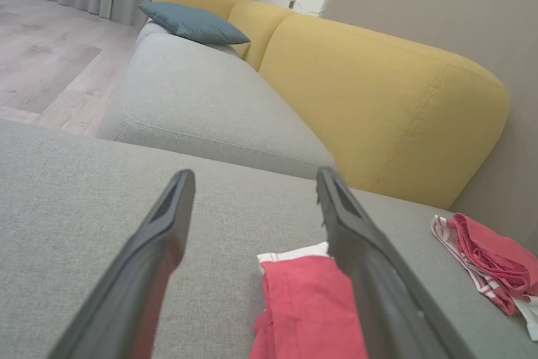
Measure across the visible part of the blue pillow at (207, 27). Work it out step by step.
Physical size ≈ 65.7 cm
Edges: (138, 5), (248, 41)
Size in the image = √((248 - 138)² + (41 - 5)²) = 116 px
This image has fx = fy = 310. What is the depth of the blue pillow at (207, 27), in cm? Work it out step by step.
Depth = focal length × physical size / size in the image = 310 × 65.7 / 116 = 175.6 cm
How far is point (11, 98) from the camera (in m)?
1.142
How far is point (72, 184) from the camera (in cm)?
31.1
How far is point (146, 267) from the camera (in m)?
0.068
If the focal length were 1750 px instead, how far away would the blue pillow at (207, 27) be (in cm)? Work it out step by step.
Depth = focal length × physical size / size in the image = 1750 × 65.7 / 116 = 991.2 cm
